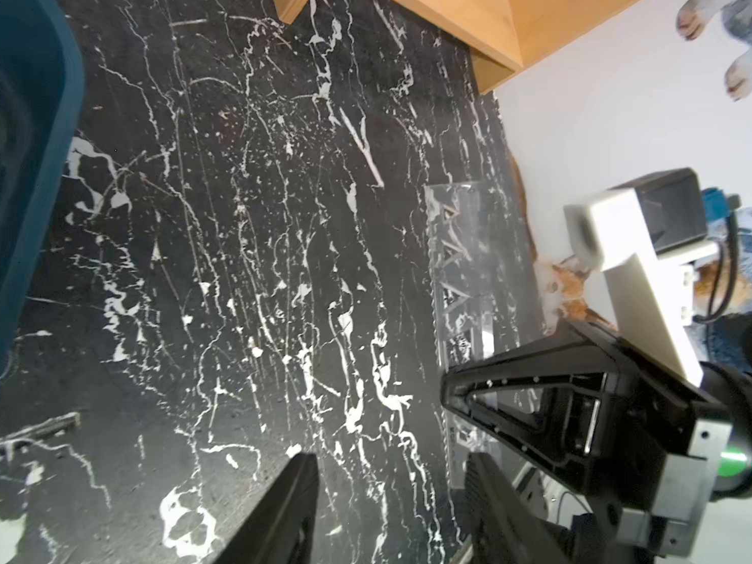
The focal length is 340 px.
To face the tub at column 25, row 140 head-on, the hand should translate 7 inches to the left and 3 inches up.
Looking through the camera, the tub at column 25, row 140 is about 7 inches away.
